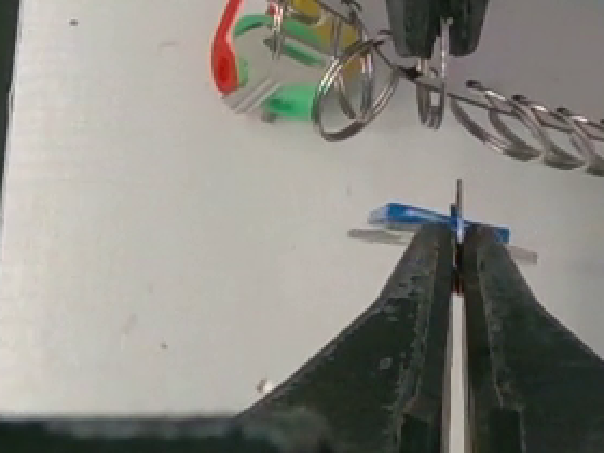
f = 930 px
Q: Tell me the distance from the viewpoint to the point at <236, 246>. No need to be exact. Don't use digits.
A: ten inches
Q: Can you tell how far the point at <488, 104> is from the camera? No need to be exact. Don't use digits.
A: seven inches
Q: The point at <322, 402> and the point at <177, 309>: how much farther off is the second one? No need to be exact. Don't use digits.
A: seven inches
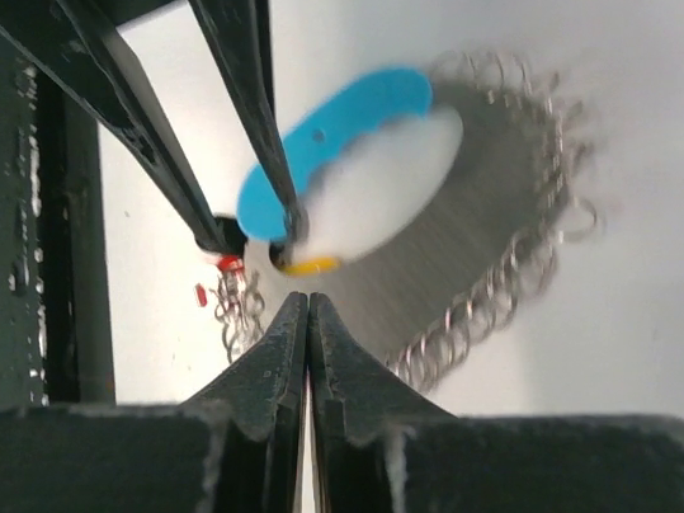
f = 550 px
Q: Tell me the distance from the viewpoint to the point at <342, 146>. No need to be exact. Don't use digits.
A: eleven inches
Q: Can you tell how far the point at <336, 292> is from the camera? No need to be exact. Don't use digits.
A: eleven inches
